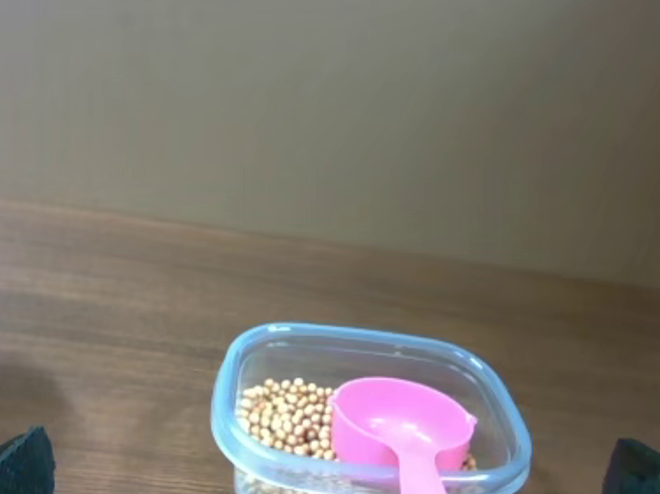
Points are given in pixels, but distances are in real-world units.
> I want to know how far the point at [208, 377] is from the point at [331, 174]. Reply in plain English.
Just about 29 centimetres.
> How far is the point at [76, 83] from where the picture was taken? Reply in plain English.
56 centimetres or so.
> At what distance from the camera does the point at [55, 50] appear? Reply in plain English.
That's 54 centimetres.
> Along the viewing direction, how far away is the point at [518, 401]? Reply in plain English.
It's about 44 centimetres away.
